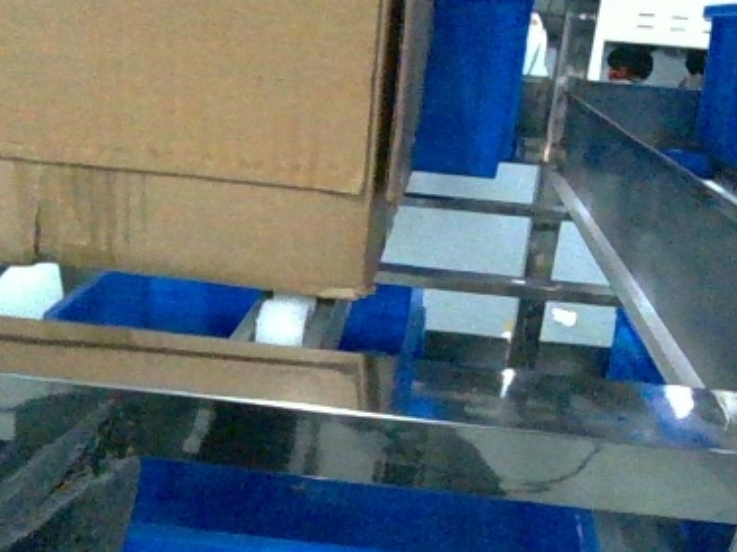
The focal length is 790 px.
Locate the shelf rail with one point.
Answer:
(531, 427)

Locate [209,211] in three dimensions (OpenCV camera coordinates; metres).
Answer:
(-0.072, -0.029, 0.357)

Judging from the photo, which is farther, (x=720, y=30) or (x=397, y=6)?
(x=720, y=30)

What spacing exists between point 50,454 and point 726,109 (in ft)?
3.01

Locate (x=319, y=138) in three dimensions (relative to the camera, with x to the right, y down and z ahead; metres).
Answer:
(-0.021, -0.059, 0.337)

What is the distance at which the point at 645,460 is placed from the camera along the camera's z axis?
0.994 ft

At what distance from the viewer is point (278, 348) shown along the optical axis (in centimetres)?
34.4

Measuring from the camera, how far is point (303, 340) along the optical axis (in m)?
0.35

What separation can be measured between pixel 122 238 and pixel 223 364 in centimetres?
8.3

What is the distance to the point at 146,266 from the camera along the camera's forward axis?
37.2 cm

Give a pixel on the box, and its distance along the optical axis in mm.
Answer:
[81,4], 328 mm

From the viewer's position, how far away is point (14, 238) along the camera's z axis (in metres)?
0.37

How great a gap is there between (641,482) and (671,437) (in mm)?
21

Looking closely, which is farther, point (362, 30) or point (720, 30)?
point (720, 30)

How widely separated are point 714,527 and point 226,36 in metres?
0.29

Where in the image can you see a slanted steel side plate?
(669, 242)

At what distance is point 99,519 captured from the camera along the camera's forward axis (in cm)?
8.9

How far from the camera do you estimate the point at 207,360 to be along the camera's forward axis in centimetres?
33.5

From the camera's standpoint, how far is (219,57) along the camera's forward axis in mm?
329

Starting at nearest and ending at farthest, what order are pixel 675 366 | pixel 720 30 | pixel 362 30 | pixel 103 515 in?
pixel 103 515
pixel 362 30
pixel 675 366
pixel 720 30
